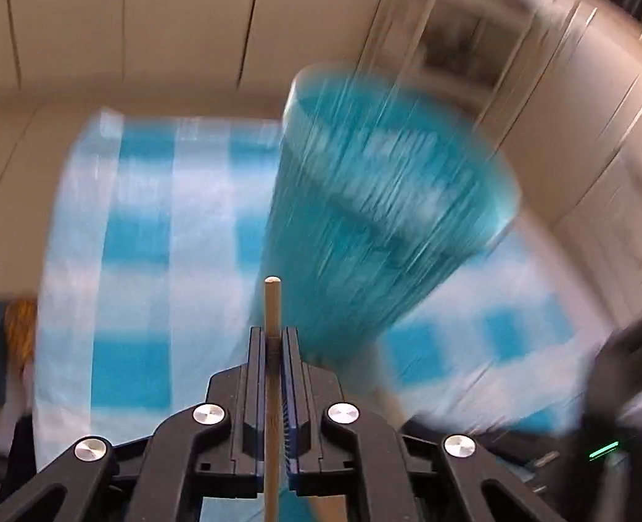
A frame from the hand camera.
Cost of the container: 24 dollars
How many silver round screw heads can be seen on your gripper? Four
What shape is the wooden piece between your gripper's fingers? A long, thin rod
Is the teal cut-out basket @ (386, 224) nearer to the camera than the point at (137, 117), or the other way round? teal cut-out basket @ (386, 224)
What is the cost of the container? 24 dollars
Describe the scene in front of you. A dark gripper holds a thin wooden stick upright, with a blurry teal basket-like container just beyond it. Behind that is a surface covered with a blue and white checked cloth, with beige panels at the back. Another dark device with a small green light is at the right.
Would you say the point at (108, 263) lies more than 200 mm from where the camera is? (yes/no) yes
